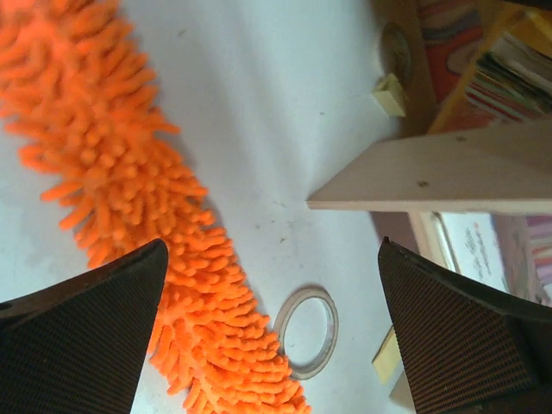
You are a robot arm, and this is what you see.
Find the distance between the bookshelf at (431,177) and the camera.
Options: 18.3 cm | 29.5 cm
29.5 cm
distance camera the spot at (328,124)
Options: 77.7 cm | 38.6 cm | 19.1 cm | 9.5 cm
38.6 cm
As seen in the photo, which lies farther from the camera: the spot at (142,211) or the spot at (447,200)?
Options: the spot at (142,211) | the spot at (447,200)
the spot at (447,200)
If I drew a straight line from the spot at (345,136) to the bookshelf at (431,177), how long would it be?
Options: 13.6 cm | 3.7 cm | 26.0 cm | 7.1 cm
13.6 cm
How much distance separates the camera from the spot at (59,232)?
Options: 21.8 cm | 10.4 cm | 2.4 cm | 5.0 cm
21.8 cm
